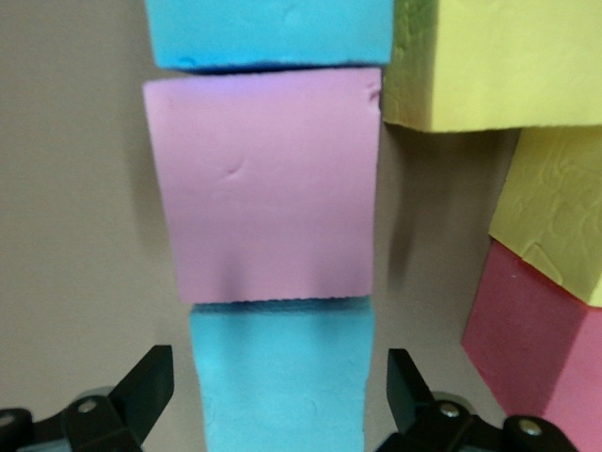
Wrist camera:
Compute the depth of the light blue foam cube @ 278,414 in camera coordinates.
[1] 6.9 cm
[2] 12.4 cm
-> [2] 12.4 cm
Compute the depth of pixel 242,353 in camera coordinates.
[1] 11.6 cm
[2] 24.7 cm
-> [1] 11.6 cm
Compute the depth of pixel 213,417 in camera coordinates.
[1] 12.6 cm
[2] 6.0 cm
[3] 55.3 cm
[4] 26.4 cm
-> [1] 12.6 cm
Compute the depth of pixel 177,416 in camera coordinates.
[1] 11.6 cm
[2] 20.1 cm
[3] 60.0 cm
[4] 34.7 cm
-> [2] 20.1 cm
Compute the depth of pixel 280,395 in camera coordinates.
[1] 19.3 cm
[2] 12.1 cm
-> [2] 12.1 cm
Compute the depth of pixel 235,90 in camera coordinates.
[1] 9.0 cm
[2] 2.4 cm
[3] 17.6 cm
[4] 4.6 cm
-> [1] 9.0 cm
